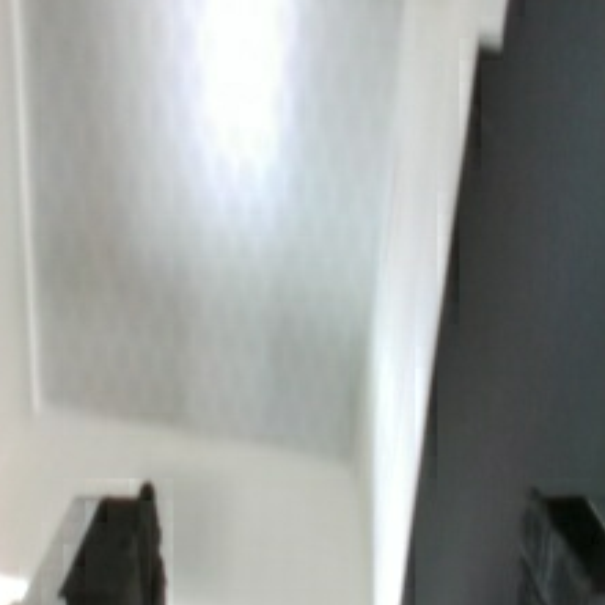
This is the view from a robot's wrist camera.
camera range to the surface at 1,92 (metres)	0.126
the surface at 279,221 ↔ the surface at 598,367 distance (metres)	0.106
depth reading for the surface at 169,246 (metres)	0.136
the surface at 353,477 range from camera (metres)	0.149
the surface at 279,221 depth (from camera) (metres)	0.134
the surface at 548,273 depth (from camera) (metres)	0.135
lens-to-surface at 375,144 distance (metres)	0.129
